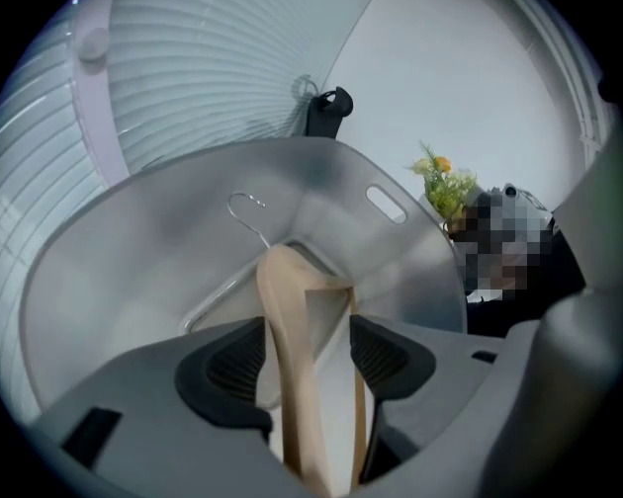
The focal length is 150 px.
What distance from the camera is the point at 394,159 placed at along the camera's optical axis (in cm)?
100.0

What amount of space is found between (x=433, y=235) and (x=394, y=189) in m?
0.095

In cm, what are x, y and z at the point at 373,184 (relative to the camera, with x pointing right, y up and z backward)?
(9.7, 10.1, -21.2)

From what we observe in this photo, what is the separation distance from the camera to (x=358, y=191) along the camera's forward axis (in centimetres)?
23.6

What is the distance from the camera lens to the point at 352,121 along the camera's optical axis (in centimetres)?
85.4

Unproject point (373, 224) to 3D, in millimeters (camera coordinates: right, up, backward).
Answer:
(113, 44, -259)

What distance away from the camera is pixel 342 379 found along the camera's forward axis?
244 millimetres

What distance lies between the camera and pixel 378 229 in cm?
25.9

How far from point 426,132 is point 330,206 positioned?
1244mm

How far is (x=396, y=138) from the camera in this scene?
34.61 inches

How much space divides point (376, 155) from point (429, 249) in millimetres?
1148

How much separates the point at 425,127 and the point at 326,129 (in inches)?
29.75

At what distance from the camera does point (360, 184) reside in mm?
226

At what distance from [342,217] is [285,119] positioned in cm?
63.0

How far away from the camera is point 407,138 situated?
854 millimetres

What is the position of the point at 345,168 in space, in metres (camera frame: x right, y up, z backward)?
(0.055, 0.129, -0.217)

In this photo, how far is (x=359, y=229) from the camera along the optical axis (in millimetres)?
282
